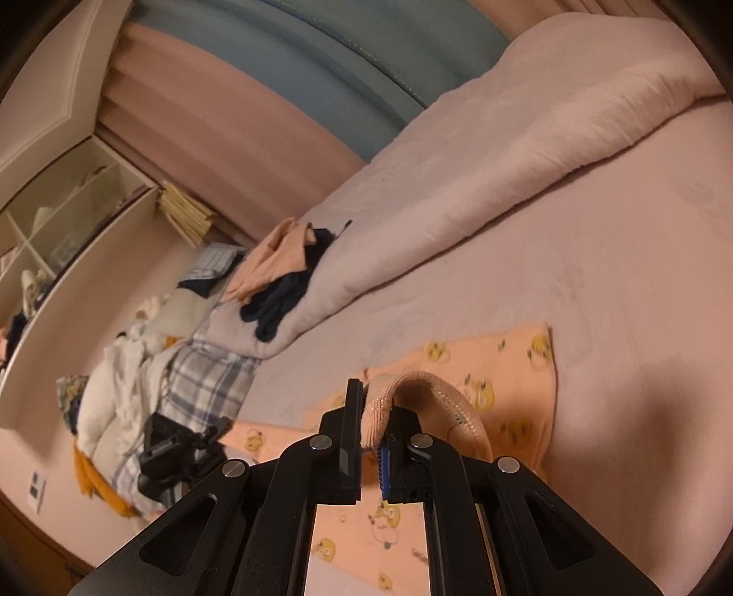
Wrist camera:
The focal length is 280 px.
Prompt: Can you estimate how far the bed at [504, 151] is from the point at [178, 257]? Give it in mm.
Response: 1667 millimetres

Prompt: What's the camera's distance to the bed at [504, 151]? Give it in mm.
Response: 270 millimetres

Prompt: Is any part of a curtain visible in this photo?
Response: Yes, curtains are visible behind the bed.

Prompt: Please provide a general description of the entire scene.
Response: The photo shows a tilted view of a bedroom, in which a black gripper holds part of a patterned peach cloth above a bed with pale pink bedding. Further clothes and fabrics are piled toward the left, near shelves built along the wall. Pink and blue curtains hang in the background.

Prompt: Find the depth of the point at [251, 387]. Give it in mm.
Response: 819 millimetres

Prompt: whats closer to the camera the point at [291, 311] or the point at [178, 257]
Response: the point at [291, 311]

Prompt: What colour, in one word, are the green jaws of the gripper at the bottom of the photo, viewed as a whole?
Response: Black

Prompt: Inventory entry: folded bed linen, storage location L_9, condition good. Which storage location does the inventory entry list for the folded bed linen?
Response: Storage location L_9

